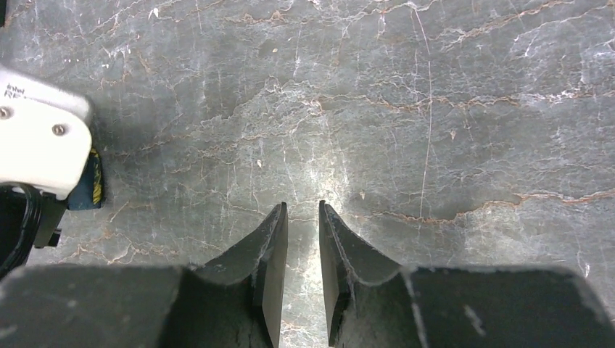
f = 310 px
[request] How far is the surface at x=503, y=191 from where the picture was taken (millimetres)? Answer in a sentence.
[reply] The range from the camera to the surface at x=503, y=191 is 151 millimetres.
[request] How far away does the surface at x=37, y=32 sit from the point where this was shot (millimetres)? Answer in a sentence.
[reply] Seen from the camera, the surface at x=37, y=32 lies at a depth of 329 millimetres.
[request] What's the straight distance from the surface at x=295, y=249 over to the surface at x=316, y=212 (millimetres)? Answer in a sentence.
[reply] The actual distance between the surface at x=295, y=249 and the surface at x=316, y=212 is close to 29 millimetres.
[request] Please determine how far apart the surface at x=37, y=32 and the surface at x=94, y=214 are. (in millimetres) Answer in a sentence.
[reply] distance from the surface at x=37, y=32 to the surface at x=94, y=214 is roughly 210 millimetres
